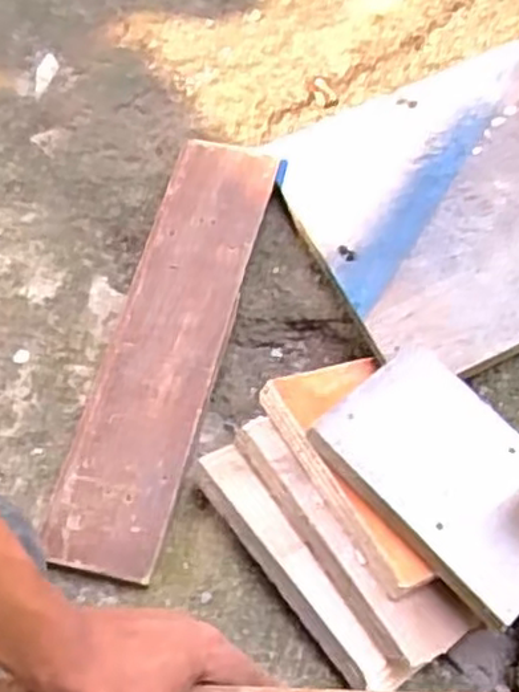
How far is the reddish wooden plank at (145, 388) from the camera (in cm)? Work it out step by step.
Opposite edges: (226, 145), (88, 574)
Physical size ≈ 33.1 cm
Apparent size = √((226 - 88)² + (574 - 145)²) = 451 px
Focal length ≈ 860 px
Depth = focal length · physical size / apparent size = 860 · 33.1 / 451 = 63.1 cm
